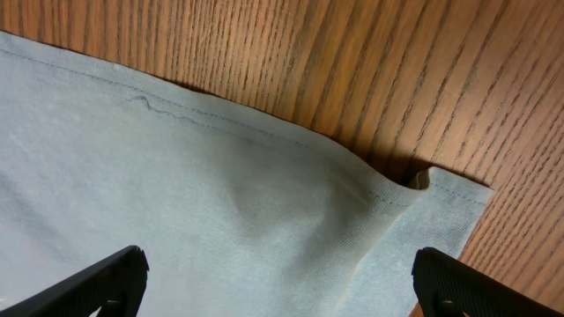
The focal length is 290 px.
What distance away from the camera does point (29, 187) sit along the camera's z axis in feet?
0.565

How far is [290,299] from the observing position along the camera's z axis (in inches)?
7.15

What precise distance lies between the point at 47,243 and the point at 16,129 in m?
0.078

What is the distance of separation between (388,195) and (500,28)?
0.284 ft

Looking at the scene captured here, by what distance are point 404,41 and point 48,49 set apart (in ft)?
0.559

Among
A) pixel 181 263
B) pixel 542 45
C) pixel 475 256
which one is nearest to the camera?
pixel 542 45

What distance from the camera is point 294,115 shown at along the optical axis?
0.461 feet

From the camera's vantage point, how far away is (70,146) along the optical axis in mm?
159

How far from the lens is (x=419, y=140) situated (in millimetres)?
138

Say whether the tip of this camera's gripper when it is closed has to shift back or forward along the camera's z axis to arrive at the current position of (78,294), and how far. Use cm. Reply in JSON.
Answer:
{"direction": "back", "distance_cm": 3.1}

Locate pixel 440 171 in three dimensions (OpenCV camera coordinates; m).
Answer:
(0.079, 0.007, 0.140)

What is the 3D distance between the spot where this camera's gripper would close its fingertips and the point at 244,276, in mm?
96

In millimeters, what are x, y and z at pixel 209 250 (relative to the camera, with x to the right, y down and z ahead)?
(-43, 57, 175)

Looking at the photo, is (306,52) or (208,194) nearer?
(306,52)

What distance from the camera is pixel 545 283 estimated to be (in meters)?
0.159

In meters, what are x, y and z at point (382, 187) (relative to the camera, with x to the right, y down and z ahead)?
(0.052, 0.015, 0.144)

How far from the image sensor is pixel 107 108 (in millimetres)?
149

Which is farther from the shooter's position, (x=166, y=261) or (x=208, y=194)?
(x=166, y=261)

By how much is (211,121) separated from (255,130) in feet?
0.075

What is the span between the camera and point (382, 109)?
0.442ft

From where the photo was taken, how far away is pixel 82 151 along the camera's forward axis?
160 mm

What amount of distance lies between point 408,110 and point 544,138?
0.210ft

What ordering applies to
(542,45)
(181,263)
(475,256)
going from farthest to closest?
(181,263) > (475,256) > (542,45)

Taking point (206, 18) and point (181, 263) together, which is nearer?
point (206, 18)

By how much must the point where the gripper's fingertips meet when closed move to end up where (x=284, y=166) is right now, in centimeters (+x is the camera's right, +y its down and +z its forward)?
(0.3, -3.0, 5.6)

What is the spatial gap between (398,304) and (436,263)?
11.3cm

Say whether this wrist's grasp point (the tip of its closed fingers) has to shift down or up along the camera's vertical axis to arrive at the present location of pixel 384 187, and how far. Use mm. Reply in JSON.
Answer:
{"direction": "up", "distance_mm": 19}
